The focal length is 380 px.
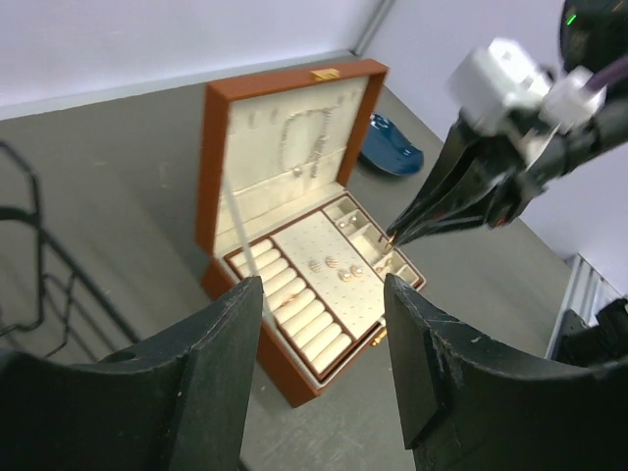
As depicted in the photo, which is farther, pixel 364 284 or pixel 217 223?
pixel 364 284

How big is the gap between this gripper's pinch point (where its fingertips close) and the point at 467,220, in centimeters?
21.3

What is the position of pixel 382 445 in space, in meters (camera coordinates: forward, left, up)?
(0.422, -0.070, -0.233)

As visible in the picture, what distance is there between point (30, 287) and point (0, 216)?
5.85 inches

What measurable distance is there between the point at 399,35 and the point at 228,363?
3.224 ft

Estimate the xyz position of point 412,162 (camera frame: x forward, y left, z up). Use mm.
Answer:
(734, -179, 141)

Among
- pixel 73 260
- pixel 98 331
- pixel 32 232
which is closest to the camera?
pixel 73 260

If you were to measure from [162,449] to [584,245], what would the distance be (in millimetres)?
1024

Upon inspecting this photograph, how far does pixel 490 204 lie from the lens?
0.935ft

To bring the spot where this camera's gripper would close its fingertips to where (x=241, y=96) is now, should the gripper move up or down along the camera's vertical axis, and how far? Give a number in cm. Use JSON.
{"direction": "up", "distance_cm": 12.3}

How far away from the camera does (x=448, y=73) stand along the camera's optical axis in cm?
87.7

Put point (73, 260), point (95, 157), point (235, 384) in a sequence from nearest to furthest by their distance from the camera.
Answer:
point (235, 384) < point (73, 260) < point (95, 157)

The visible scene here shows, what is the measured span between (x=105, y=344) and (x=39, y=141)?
0.255m

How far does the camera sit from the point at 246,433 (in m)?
0.368

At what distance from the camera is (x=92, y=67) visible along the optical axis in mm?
499

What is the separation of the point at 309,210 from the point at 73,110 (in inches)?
12.77

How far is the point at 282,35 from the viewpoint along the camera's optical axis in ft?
2.411

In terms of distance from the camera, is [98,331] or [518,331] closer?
[98,331]

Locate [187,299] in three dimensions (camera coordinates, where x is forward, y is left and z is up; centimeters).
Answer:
(41.4, 14.2, -6.9)

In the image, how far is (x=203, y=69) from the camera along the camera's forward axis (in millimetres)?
648

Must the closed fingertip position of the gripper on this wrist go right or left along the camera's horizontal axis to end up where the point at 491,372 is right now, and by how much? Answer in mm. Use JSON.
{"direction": "right", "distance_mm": 24}

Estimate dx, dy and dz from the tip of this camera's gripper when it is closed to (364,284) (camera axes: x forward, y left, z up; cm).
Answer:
(30.7, -5.3, -3.8)

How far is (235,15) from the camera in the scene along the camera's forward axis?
0.612 m

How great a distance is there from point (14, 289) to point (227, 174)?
220 millimetres

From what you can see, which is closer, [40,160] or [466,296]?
[40,160]

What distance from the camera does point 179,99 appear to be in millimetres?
575

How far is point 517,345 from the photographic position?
0.614m
